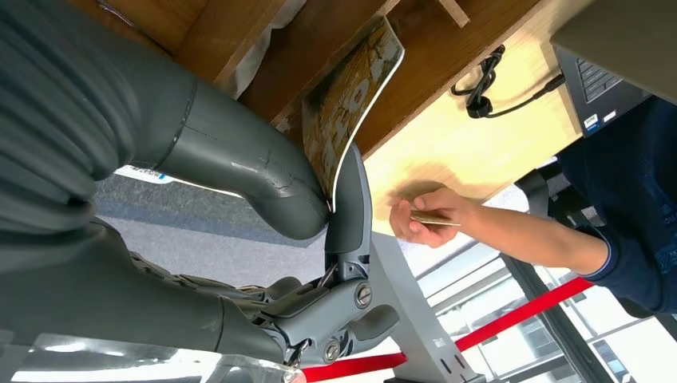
From where this photo was taken, how far away is the point at 462,120? Tell me briefly.

Estimated at 34.7cm.

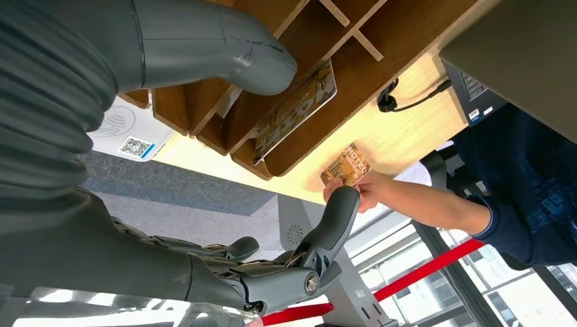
From where this photo was taken, how far away is the point at 350,155? Tell me briefly.

Estimated at 44.1cm.

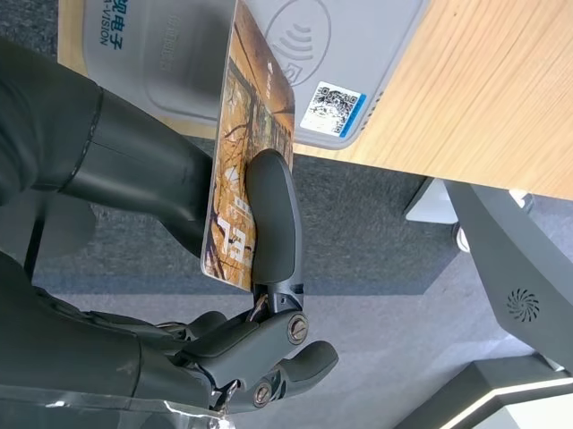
From where this photo was taken, how far away is the reader seen at 183,53? Tell me briefly.

Estimated at 15.0cm.

